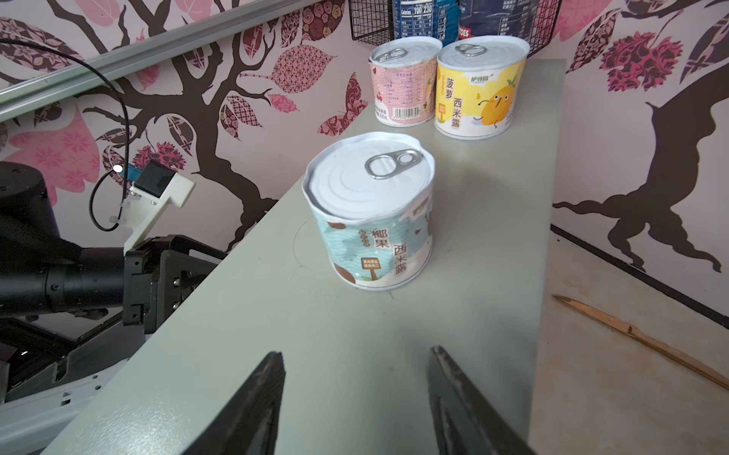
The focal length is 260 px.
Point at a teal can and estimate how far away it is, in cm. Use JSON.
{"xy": [373, 212], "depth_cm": 12.3}
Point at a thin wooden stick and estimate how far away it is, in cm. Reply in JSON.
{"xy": [630, 334], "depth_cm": 41.4}
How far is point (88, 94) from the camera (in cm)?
42.3
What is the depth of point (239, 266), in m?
0.194
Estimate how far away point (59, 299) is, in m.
0.229
